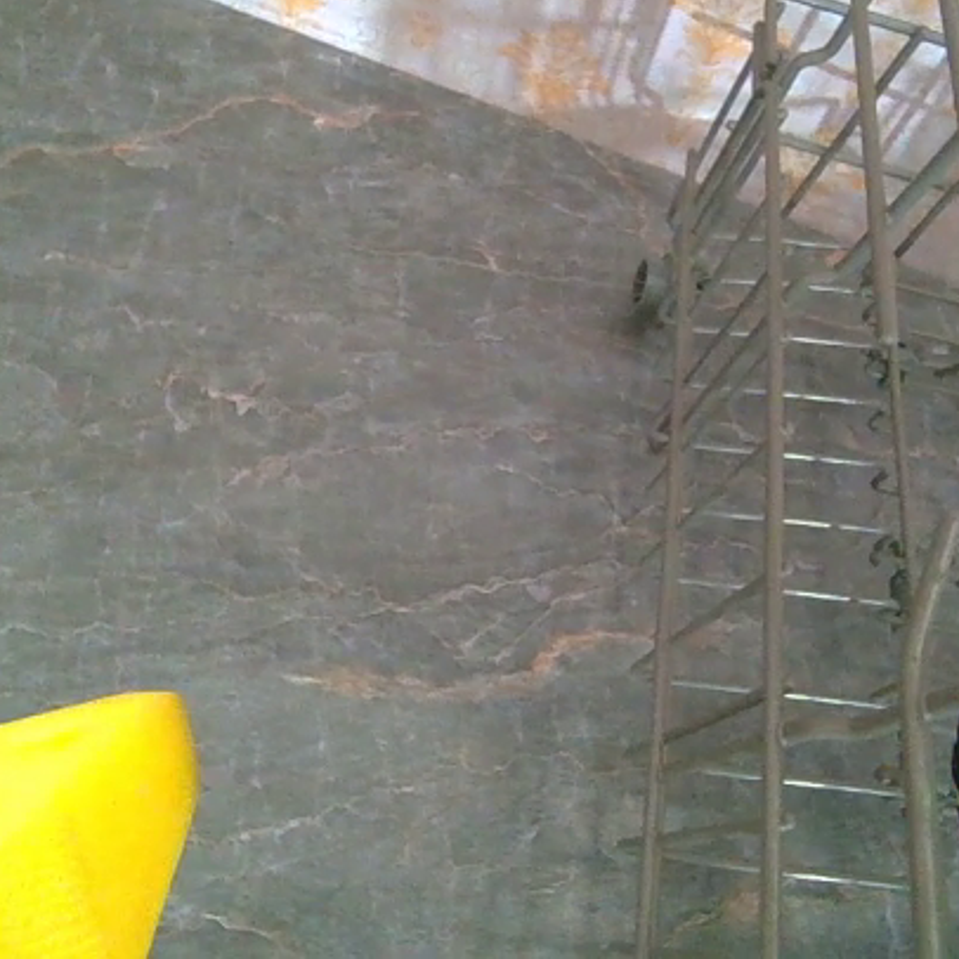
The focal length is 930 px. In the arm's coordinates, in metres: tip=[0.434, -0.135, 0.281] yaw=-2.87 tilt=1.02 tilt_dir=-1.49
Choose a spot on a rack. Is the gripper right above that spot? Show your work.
Rack: pixel (809, 556)
Spot straight below the gripper: (349, 881)
Error right in the image ≈ 0.187 m
Error up in the image ≈ 0.132 m
Image right, in the arm's axes = (cos(yaw), sin(yaw)) = (cos(-2.87), sin(-2.87)) = (-0.963, -0.268)
Image up, in the arm's axes = (-sin(yaw), cos(yaw)) = (0.268, -0.963)
Move = error right * image right + error up * image up = 0.187 * (-0.963, -0.268) + 0.132 * (0.268, -0.963) = (-0.145, -0.177) m
New position = tip + move = (0.434, -0.135) + (-0.145, -0.177) = (0.289, -0.312) m
Distance to move = sqrt((-0.145)^2 + (-0.177)^2) = 0.229 m
Lined up (within 0.02 m)? 0.229 >= 0.02, so no
